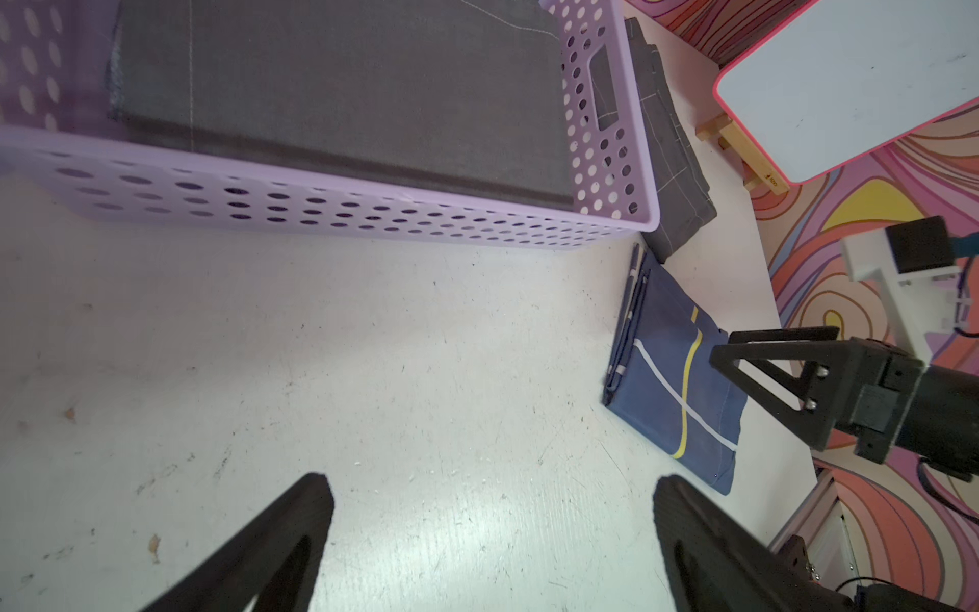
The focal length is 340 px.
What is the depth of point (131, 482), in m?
0.146
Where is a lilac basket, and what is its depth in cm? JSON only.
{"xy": [113, 179], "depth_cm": 12.2}
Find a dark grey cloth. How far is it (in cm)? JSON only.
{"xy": [413, 94], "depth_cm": 20.7}
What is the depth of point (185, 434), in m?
0.158
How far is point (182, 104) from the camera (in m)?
0.145
